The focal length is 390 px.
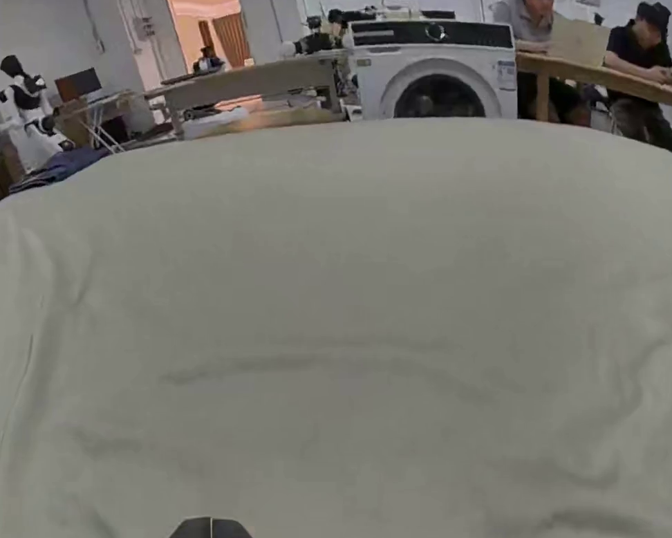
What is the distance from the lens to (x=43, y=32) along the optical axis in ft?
12.699

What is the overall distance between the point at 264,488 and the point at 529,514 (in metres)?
0.136

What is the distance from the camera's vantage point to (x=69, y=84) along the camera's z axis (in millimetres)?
4099

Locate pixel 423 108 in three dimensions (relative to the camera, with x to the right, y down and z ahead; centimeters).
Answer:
(35.1, -59.4, 141.9)

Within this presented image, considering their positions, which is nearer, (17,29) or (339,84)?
(339,84)

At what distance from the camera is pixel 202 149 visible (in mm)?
903

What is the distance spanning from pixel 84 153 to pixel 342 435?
4.037 feet

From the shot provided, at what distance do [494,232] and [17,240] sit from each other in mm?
717

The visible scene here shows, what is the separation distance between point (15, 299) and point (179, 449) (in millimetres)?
335

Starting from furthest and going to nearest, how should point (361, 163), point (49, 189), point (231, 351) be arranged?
point (49, 189), point (361, 163), point (231, 351)

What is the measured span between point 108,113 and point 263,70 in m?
4.481

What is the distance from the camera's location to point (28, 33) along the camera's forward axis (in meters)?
3.626

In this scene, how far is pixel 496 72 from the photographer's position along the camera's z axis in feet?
4.216

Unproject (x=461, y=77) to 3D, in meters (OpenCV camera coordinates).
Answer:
(0.485, -0.685, 1.319)

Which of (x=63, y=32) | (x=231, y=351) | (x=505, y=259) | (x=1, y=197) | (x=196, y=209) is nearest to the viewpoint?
(x=231, y=351)

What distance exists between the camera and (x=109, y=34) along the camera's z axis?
15.339 ft

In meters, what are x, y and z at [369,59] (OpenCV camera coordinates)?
(0.163, -0.740, 1.317)

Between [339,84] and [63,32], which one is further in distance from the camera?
[63,32]

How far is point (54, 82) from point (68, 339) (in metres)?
5.497

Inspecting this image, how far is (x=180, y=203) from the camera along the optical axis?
546 millimetres

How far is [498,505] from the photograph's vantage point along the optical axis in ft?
0.535

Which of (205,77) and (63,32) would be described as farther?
(63,32)

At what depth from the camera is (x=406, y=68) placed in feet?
4.338
